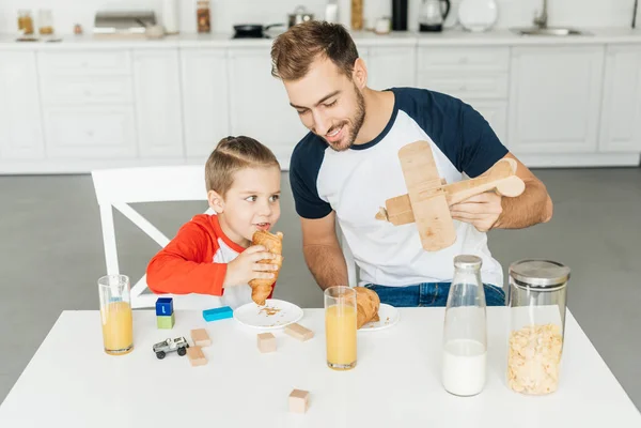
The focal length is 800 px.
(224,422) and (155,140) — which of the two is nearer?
(224,422)

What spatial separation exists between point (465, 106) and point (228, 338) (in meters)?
0.86

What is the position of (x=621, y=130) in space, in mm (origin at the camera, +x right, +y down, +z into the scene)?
(1848, -515, 4910)

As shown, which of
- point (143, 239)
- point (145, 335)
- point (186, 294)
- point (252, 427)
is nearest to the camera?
point (252, 427)

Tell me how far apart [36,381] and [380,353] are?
0.59 meters

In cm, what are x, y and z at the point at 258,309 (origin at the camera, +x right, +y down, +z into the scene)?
(-13, 19, 161)

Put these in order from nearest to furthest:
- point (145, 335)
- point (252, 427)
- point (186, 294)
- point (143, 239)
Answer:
point (252, 427)
point (145, 335)
point (186, 294)
point (143, 239)

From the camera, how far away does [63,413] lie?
1.24 metres

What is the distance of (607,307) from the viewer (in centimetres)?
309

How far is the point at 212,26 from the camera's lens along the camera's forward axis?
5.25m

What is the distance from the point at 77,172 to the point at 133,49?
0.87 metres

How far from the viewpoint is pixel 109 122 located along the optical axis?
4867mm

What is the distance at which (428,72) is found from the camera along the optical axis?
15.6 feet

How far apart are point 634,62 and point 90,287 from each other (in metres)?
3.40

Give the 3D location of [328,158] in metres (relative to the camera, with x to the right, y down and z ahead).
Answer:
(0.02, -0.13, 1.94)

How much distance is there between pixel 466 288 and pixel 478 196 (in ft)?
0.83

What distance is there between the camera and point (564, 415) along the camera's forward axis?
1211 millimetres

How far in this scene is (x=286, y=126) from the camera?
4879 millimetres

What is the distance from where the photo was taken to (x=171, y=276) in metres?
1.68

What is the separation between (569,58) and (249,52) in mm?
1907

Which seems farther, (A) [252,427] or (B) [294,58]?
(B) [294,58]

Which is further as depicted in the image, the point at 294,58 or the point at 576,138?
the point at 576,138

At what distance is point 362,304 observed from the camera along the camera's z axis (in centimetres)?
147
